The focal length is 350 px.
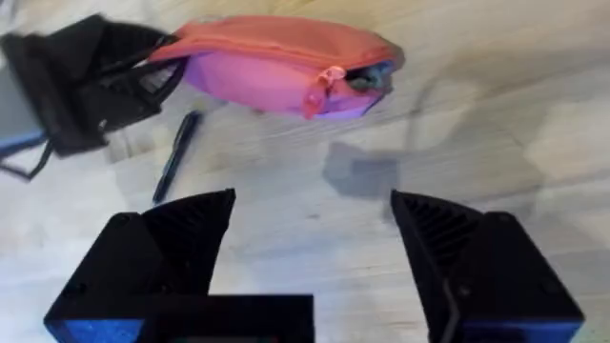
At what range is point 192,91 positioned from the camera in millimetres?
411

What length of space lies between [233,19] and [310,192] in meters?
0.184

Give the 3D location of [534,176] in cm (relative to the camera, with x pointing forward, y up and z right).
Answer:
(29.8, -0.9, 19.3)

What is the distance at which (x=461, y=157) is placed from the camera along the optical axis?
0.316 metres

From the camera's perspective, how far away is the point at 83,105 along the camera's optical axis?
0.947ft

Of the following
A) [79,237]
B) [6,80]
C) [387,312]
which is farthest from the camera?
[79,237]

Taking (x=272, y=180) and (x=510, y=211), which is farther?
(x=272, y=180)

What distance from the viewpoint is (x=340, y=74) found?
25.9 cm

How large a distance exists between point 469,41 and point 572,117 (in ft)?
0.340

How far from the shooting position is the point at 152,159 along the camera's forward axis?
0.446m

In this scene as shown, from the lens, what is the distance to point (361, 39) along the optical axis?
10.98 inches

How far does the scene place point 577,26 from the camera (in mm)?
274

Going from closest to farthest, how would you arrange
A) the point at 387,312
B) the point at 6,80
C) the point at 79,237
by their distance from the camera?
1. the point at 6,80
2. the point at 387,312
3. the point at 79,237

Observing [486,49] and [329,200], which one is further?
[329,200]

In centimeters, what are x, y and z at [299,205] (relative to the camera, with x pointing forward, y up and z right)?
(38.0, -4.2, -1.0)

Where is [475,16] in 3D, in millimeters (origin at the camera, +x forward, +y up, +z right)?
(298, 129, 142)

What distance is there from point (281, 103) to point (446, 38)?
0.157 meters

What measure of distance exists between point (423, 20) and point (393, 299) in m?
0.272

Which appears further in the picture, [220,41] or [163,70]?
[163,70]

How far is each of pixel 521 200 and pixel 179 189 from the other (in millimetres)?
372

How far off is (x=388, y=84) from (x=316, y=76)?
0.310ft

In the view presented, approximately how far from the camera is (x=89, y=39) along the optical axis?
284 millimetres

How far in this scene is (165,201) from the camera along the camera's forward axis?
0.447 metres
